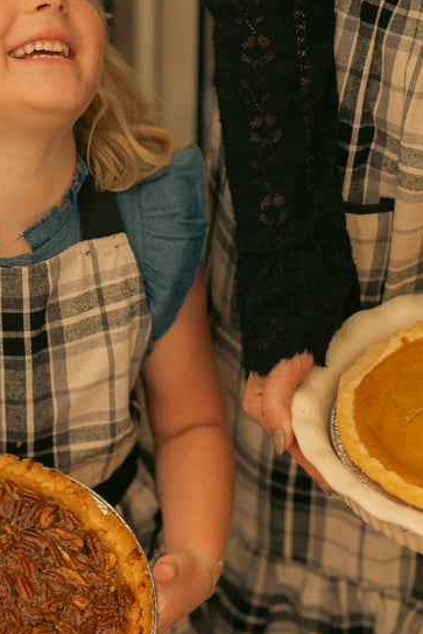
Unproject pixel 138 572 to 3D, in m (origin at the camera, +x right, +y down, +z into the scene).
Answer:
(-0.06, 0.23, 0.91)

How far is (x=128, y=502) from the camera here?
1163mm

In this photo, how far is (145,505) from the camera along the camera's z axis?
3.85 feet

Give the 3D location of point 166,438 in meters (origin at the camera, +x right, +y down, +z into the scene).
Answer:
(-0.05, 0.13, 1.12)

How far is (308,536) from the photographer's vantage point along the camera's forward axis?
118cm

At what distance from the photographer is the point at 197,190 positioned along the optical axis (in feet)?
3.55

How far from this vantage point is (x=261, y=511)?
3.94ft

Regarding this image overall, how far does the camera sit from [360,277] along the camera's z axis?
3.51 ft

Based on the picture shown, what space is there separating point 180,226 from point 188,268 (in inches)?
1.7

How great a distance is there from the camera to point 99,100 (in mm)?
1086

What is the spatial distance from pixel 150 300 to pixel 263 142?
8.0 inches

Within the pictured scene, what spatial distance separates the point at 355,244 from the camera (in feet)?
3.43

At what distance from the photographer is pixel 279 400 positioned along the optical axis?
38.7 inches

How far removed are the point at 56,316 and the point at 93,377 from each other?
7 centimetres

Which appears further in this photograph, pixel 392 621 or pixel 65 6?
pixel 392 621

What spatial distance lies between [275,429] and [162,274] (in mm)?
198

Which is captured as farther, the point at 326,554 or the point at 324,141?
the point at 326,554

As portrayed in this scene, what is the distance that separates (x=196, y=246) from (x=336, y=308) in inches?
6.3

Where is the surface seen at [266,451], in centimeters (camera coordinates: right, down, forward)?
(6, 15, 117)

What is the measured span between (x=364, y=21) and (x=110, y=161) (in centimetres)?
29
